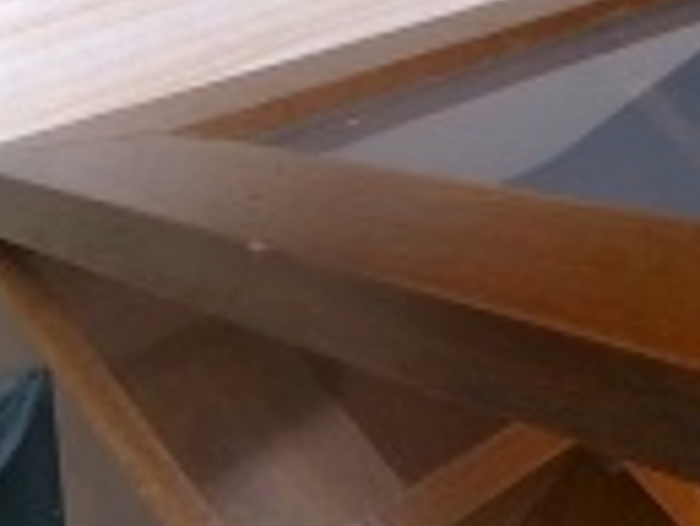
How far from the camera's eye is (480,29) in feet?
0.708

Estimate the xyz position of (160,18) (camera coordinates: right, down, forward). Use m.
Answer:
(-0.044, -0.057, 0.284)

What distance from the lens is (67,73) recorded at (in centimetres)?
26.3

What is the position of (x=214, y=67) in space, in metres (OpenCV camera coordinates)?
(-0.031, -0.045, 0.278)

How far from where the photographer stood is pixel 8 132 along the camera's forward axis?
0.247m

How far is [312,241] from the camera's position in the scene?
0.344 ft

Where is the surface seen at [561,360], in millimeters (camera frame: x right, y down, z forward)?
(14, 7, 79)

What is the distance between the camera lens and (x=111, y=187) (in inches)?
5.19

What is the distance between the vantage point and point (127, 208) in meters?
0.123

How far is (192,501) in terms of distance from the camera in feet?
0.435

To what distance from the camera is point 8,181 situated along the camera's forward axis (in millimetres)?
143

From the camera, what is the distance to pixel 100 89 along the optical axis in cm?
26.3
